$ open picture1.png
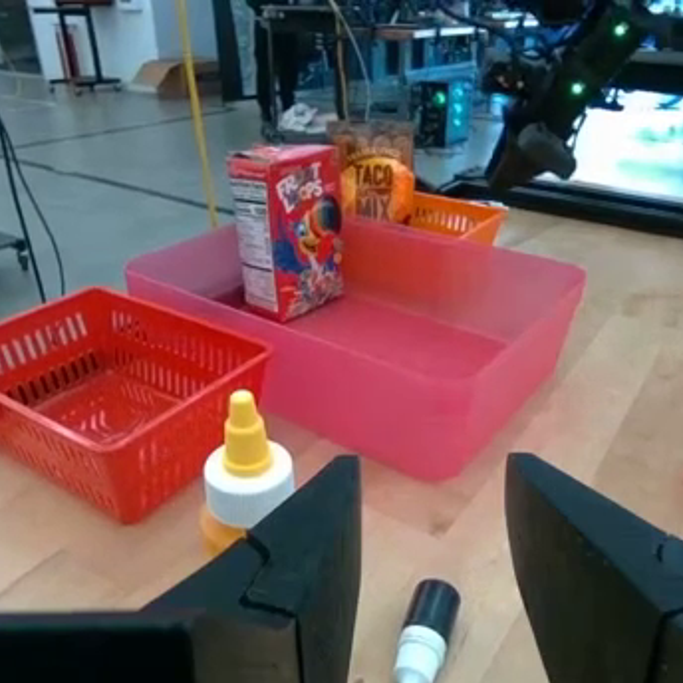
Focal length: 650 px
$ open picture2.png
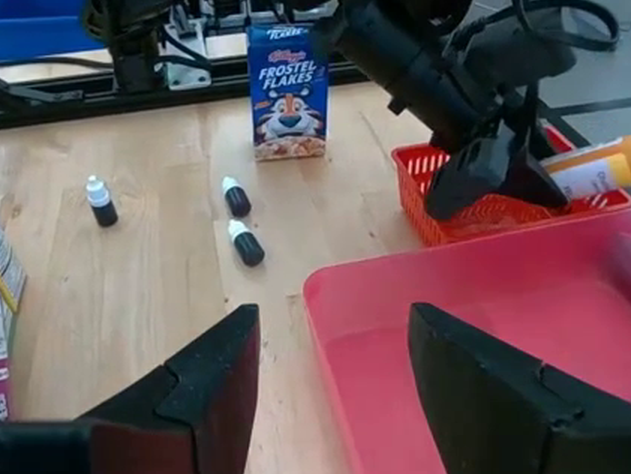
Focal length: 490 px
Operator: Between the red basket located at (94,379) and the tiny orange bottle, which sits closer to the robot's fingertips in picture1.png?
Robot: the tiny orange bottle
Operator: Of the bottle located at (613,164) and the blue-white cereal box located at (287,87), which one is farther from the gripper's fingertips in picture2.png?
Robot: the blue-white cereal box
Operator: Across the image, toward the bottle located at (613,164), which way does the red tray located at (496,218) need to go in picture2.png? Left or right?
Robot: right
